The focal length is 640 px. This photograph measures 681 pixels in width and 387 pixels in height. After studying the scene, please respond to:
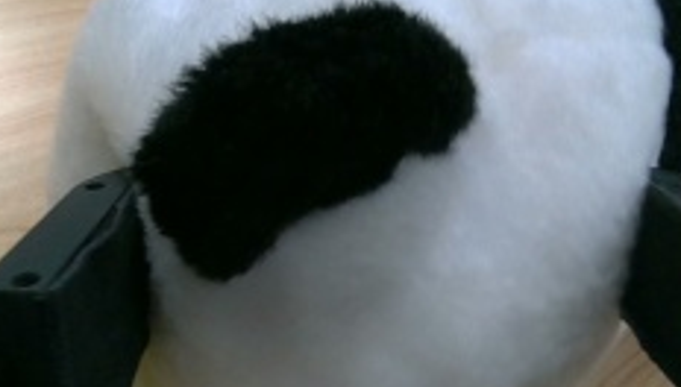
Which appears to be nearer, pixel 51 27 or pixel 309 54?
pixel 309 54

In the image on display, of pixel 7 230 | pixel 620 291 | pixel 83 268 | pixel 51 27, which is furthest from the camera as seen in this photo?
pixel 51 27

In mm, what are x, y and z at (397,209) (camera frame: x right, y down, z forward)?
(8, 2, 95)

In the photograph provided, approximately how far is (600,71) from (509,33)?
16 mm

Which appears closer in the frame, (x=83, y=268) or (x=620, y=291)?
(x=83, y=268)

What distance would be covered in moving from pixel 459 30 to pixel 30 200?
17.4cm

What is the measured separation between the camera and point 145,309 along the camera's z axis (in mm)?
95

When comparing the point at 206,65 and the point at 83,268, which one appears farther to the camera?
the point at 206,65

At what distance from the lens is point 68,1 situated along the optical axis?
30.5 centimetres

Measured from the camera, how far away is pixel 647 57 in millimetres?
105

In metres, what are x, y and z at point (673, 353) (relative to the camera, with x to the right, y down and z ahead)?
(0.042, 0.020, 0.081)

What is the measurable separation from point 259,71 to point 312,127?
0.01m

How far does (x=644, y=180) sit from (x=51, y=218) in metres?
0.08

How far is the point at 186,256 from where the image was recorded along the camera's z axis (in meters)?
0.09

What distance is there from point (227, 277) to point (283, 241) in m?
0.01

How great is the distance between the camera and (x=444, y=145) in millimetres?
94

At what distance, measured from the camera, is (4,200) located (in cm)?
21.2

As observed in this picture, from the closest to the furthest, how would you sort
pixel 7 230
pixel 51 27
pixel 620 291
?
pixel 620 291 < pixel 7 230 < pixel 51 27

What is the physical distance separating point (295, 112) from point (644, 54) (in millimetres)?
59

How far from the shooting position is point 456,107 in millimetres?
93

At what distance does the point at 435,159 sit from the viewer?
0.310 feet

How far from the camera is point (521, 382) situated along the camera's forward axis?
10.3 centimetres

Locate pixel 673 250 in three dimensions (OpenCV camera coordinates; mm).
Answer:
(42, 7, 82)
